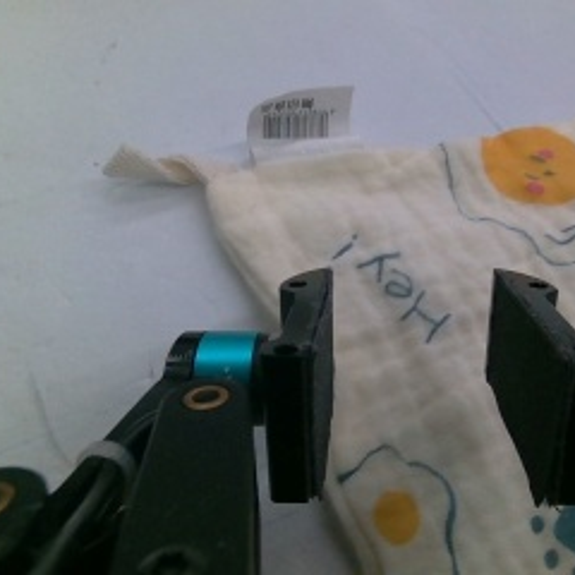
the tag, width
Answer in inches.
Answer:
1.3
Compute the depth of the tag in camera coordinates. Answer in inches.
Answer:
6.2
